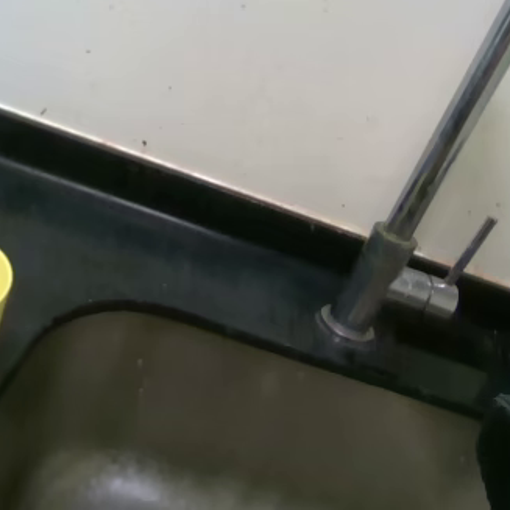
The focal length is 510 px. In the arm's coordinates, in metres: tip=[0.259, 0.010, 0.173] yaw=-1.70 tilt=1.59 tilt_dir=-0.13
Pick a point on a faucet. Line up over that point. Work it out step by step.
Faucet: at (453, 152)
Going straight down, the gripper lands: below the image
Error right in the image ≈ 0.159 m
Error up in the image ≈ 0.283 m
Image right, in the arm's axes = (cos(yaw), sin(yaw)) = (cos(-1.70), sin(-1.70)) = (-0.129, -0.992)
Image up, in the arm's axes = (-sin(yaw), cos(yaw)) = (0.992, -0.129)
Move = error right × image right + error up × image up = 0.159 × (-0.129, -0.992) + 0.283 × (0.992, -0.129) = (0.260, -0.194) m
Goal = tip + move = (0.259, 0.010) + (0.260, -0.194) = (0.519, -0.184) m
Distance to move = √(0.260² + (-0.194)²) = 0.324 m
Lined up before moving (within 0.02 m)? 0.324 ≥ 0.02, so no
